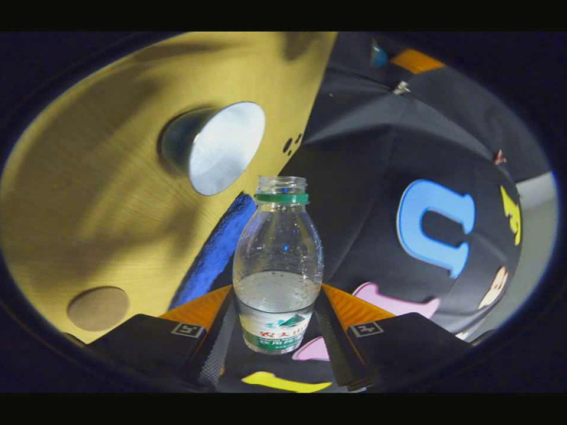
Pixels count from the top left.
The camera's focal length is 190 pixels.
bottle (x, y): <278, 260>
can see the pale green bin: false
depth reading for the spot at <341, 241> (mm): 500
